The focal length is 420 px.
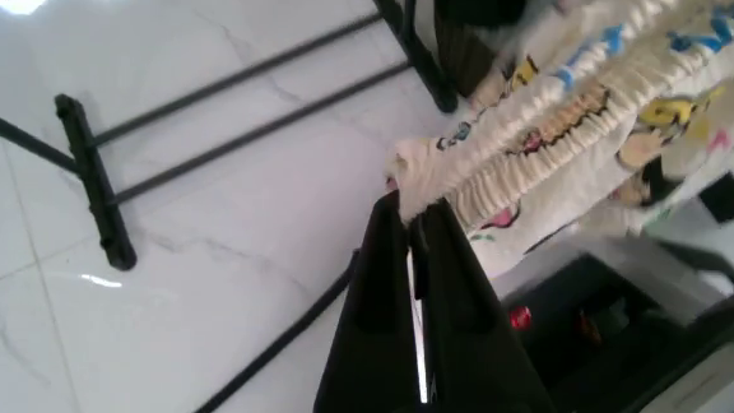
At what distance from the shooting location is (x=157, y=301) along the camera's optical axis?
78.0 cm

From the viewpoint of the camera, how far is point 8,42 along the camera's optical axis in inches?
37.52

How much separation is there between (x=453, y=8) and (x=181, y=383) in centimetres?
76.1

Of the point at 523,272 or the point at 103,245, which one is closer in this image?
the point at 523,272

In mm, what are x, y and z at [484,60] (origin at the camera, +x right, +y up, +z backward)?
(213, 263, -751)

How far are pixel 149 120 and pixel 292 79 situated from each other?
12.42 inches

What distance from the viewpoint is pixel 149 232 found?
0.821m

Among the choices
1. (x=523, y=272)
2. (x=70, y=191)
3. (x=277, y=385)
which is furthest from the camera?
(x=70, y=191)

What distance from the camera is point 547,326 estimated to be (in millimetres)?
516

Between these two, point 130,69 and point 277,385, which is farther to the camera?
point 130,69

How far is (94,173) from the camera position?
826mm

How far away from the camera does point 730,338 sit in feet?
0.936

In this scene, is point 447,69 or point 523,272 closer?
point 523,272

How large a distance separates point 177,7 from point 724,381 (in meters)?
1.143

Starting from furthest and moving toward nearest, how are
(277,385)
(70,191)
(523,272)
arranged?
(70,191), (277,385), (523,272)

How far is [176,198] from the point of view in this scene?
2.763 feet

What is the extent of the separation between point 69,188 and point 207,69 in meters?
0.376

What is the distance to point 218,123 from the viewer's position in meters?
0.893

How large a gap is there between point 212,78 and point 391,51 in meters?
0.403

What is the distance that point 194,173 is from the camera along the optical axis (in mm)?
857

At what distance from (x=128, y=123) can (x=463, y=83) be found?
708mm

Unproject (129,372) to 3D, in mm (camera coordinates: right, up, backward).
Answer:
(-427, -299, -740)

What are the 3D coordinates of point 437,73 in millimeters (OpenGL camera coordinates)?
(150, 281, -881)
